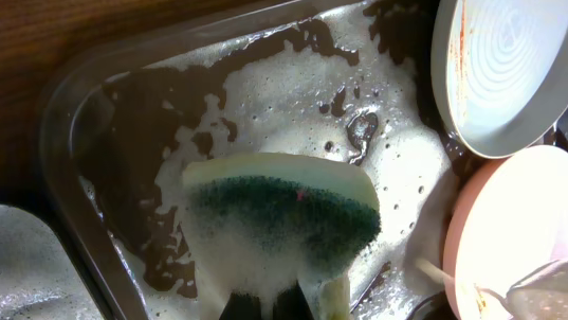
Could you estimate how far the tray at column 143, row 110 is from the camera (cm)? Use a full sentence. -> The tray at column 143, row 110 sits 15.1 centimeters from the camera.
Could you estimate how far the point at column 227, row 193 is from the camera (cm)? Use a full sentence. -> The point at column 227, row 193 sits 9.0 centimeters from the camera.
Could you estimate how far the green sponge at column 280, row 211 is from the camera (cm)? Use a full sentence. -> The green sponge at column 280, row 211 sits 9.2 centimeters from the camera.
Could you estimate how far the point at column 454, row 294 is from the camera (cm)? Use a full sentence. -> The point at column 454, row 294 sits 27.9 centimeters from the camera.
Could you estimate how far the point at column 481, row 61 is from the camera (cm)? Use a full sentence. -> The point at column 481, row 61 sits 27.0 centimeters from the camera.
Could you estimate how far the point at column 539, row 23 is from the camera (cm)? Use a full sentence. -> The point at column 539, row 23 sits 28.5 centimeters from the camera.
